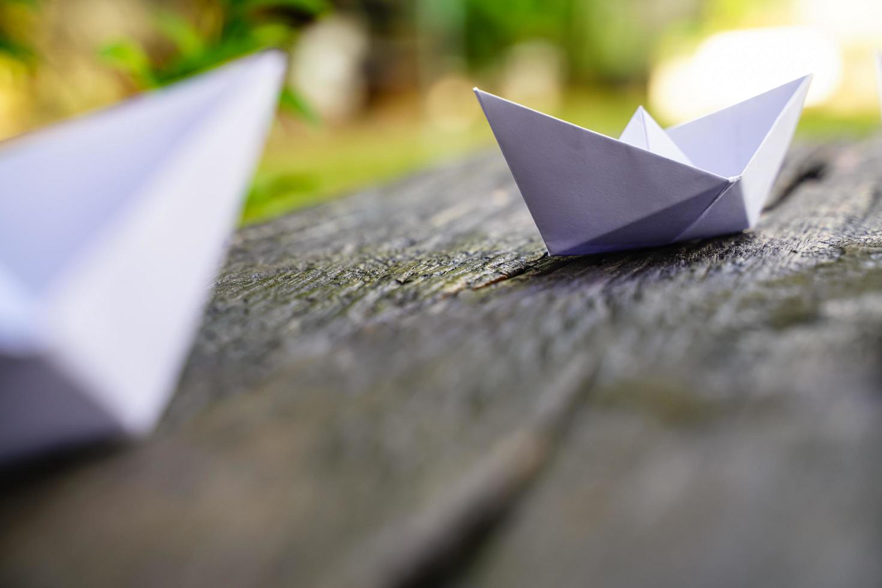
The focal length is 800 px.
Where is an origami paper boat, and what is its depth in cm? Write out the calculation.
Location: (647, 171)
Opposite edges: (517, 182), (782, 161)
Size in pixels = √((782 - 517)² + (182 - 161)²) = 266 px
True size ≈ 8.0 cm
Distance from the camera = focal length × true size / size in pixels = 800 × 8.0 / 266 = 24.1 cm
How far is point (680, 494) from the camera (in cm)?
14.1
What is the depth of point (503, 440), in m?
0.15
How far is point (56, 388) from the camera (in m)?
0.14
